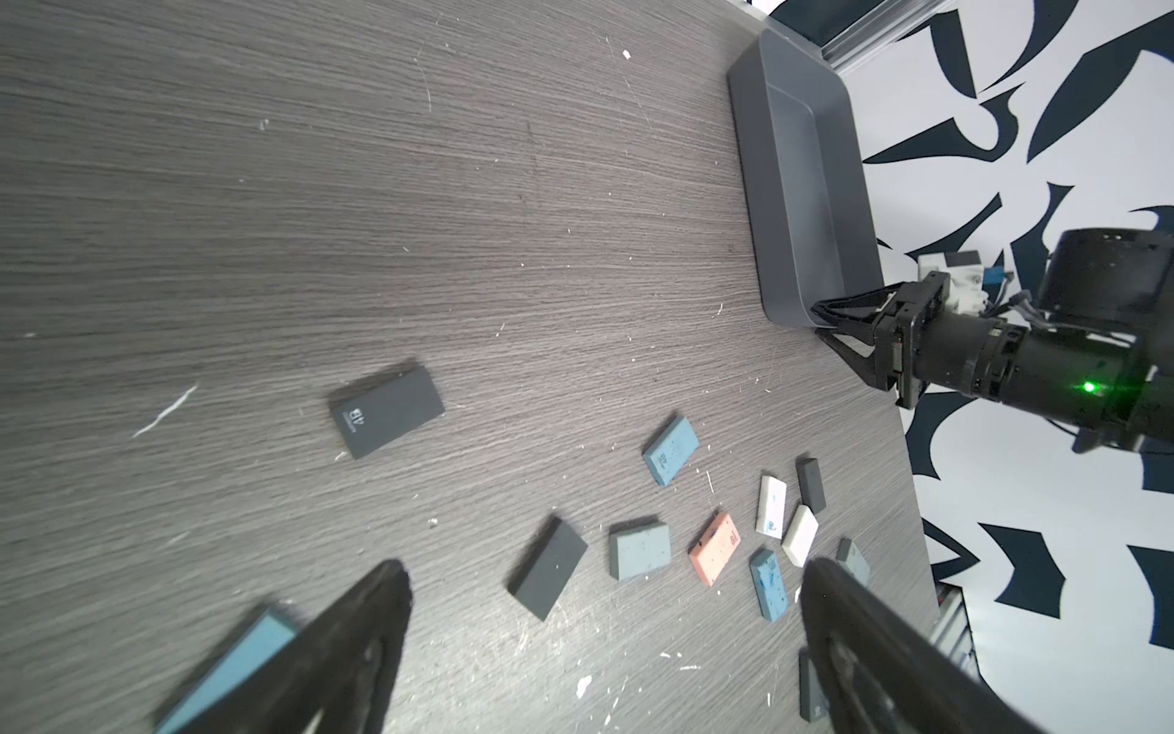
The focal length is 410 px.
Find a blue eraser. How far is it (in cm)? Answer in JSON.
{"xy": [674, 447], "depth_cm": 29.8}
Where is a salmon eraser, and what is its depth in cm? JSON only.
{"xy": [711, 554], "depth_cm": 30.6}
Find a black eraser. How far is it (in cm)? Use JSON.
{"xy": [393, 408], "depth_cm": 19.9}
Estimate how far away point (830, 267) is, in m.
0.497
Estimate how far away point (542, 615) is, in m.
0.227
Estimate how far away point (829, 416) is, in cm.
44.9
